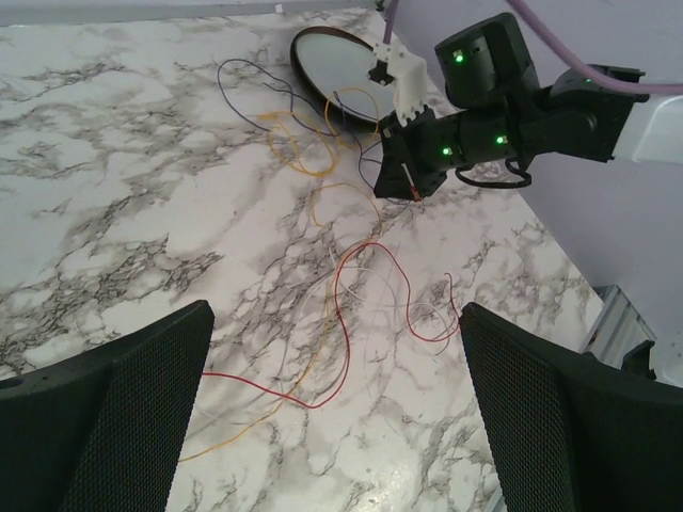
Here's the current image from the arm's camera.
> Camera-to-surface at (509, 68) range?
About 35.5 centimeters
> I want to know how far the surface at (403, 189) is from the camera.
About 51.0 centimeters
> Give me the depth of the surface at (481, 315).
About 13.0 centimeters
> distance camera the surface at (324, 346)
About 44.4 centimeters
